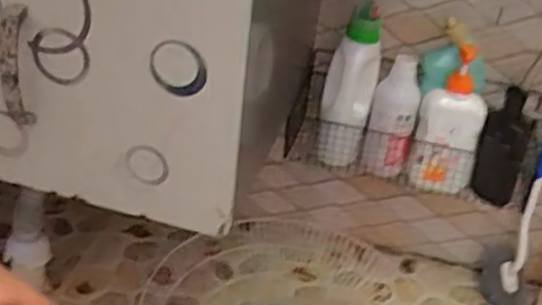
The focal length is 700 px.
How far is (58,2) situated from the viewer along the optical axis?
67.4 centimetres

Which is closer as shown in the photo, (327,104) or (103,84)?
(103,84)

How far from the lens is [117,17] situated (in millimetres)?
665

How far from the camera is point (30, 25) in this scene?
0.698 m

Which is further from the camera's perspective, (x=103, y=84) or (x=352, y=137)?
(x=352, y=137)

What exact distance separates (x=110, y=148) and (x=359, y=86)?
17.13 inches

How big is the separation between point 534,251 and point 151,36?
2.716 feet

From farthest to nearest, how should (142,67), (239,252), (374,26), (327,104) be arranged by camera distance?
1. (239,252)
2. (327,104)
3. (374,26)
4. (142,67)

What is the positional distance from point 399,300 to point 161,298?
389 millimetres

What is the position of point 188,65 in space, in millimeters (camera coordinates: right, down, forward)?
(-80, -85, 676)

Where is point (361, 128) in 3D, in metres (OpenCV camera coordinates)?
(0.131, -0.035, 1.012)

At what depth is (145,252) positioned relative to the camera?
1201 mm

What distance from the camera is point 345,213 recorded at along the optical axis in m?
1.252

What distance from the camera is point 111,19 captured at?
66.9cm

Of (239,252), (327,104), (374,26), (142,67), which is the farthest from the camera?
(239,252)

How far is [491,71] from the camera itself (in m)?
1.044

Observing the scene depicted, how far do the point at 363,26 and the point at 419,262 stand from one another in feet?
1.547

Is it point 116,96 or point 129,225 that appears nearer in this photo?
point 116,96

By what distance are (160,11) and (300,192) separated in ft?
2.186

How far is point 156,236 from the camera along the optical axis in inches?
48.61

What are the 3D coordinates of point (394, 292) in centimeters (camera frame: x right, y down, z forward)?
(20.6, 23.4, 118.7)

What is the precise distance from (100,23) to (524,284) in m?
0.876

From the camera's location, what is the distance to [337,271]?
119.9cm
